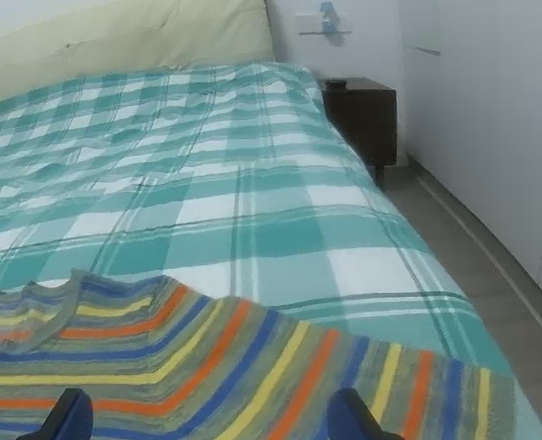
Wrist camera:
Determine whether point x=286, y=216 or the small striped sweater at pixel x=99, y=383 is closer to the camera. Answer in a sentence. Of the two, point x=286, y=216 and the small striped sweater at pixel x=99, y=383, the one nearest the camera is the small striped sweater at pixel x=99, y=383.
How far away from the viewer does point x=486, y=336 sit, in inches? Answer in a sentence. The depth of point x=486, y=336 is 12.1 inches.
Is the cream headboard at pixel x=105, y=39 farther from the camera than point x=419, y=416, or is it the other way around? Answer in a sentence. Of the cream headboard at pixel x=105, y=39 and point x=419, y=416, the one farther from the camera is the cream headboard at pixel x=105, y=39.
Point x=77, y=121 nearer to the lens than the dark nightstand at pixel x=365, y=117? Yes.
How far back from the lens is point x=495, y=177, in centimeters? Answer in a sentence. The estimated depth of point x=495, y=177 from the camera is 118.3 centimeters.
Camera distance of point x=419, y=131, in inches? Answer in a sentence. Point x=419, y=131 is at a depth of 69.6 inches.
